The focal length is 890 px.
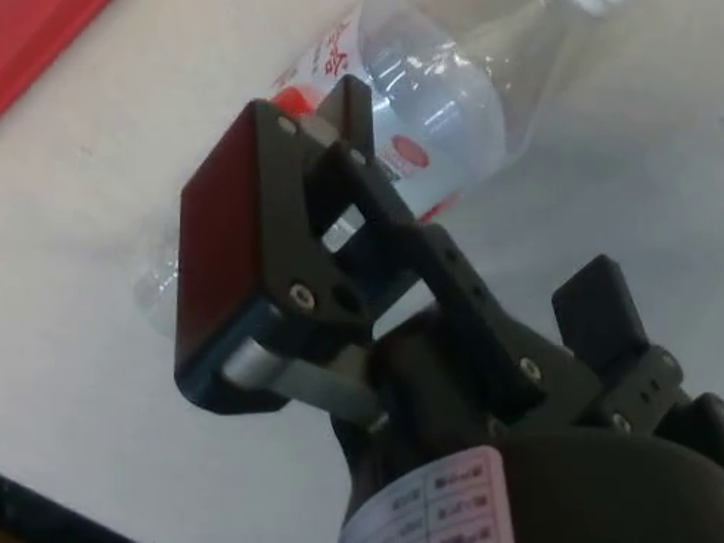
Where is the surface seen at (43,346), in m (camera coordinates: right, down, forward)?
(-0.173, 0.041, 0.488)

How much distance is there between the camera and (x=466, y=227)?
0.374 metres

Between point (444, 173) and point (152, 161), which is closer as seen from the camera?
point (444, 173)

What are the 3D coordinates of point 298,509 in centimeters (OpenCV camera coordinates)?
(-4.2, 15.8, 58.8)

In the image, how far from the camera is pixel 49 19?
32.7 centimetres

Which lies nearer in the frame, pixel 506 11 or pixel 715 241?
pixel 506 11

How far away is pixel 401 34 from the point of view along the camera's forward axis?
0.865ft

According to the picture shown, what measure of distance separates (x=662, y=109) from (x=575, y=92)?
31 millimetres

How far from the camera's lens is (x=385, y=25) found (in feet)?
0.884

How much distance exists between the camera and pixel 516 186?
354 mm

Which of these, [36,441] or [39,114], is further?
[36,441]

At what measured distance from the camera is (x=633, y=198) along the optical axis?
0.349 metres

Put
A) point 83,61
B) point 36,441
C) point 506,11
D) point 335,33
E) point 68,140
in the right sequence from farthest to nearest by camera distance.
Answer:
point 36,441 > point 68,140 > point 83,61 > point 335,33 > point 506,11

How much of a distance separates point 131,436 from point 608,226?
1.070 ft

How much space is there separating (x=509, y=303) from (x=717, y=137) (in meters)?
0.117

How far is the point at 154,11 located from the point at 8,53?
6.4cm

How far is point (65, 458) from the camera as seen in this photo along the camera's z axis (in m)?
0.581

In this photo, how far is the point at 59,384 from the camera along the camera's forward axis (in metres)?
0.514

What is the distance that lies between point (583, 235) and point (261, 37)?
0.490 ft

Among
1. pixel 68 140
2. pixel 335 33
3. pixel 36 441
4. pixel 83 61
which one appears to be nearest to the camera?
pixel 335 33

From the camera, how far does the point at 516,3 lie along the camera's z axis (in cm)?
25.6

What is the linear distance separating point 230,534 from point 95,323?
0.235m

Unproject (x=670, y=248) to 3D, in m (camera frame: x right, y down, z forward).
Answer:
(0.125, -0.009, 0.365)
